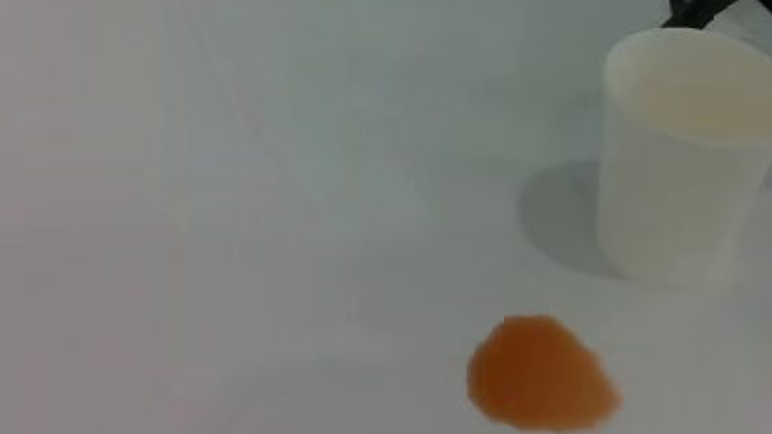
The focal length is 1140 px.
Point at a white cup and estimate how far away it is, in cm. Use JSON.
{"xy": [701, 111], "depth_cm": 44.2}
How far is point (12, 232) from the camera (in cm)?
41.4
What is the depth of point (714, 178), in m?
0.40
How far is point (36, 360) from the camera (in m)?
0.37
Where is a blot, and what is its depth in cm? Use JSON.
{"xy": [534, 378], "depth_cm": 39.5}
